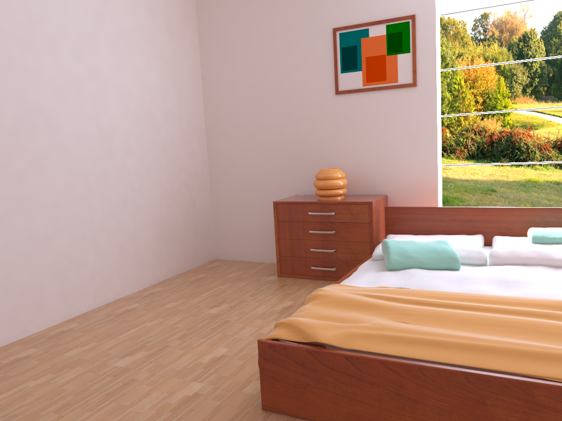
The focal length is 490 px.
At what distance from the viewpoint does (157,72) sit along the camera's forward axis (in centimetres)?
396

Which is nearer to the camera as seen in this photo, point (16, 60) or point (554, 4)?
point (16, 60)

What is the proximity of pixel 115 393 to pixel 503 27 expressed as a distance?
5116mm

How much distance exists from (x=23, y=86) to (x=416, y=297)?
2533mm

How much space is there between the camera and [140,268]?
3802 mm

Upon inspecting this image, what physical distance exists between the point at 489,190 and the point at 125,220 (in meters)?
3.95

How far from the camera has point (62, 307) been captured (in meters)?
3.17

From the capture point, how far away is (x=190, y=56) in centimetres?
434

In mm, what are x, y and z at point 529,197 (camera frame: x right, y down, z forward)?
(2706, -140, 5292)

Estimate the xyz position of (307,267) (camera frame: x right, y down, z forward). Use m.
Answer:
(0.20, 0.45, 3.83)

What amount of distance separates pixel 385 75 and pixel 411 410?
2.71m

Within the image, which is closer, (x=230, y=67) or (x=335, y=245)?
(x=335, y=245)

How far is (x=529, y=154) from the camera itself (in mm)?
5231

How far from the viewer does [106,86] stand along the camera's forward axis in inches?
137

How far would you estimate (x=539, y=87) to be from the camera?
5103 mm

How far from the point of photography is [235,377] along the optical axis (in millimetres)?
2265

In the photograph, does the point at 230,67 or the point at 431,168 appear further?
the point at 230,67

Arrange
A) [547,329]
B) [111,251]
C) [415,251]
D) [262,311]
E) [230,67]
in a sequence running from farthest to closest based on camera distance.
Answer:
[230,67], [111,251], [262,311], [415,251], [547,329]

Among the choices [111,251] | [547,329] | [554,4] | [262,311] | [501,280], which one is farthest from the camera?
[554,4]

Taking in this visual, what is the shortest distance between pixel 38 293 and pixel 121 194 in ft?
3.05

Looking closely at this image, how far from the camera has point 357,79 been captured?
3.84 metres

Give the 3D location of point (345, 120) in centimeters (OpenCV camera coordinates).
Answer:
(52, -73, 393)

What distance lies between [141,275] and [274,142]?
158cm
